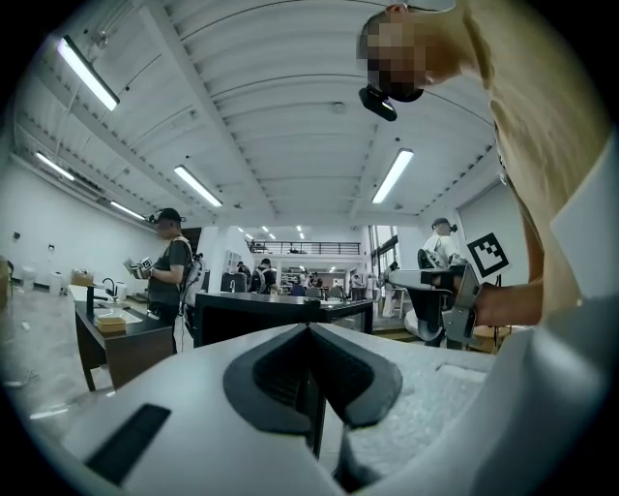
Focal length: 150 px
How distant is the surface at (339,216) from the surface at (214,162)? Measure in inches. I get 114.3 in.
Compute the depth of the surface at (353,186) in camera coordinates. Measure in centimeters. 255.9 cm from the camera.
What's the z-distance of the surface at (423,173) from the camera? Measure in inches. Close to 78.4 in.
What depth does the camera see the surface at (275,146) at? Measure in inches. Roughly 69.5 in.
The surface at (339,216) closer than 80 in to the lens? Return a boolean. false
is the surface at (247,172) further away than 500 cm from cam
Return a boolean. false
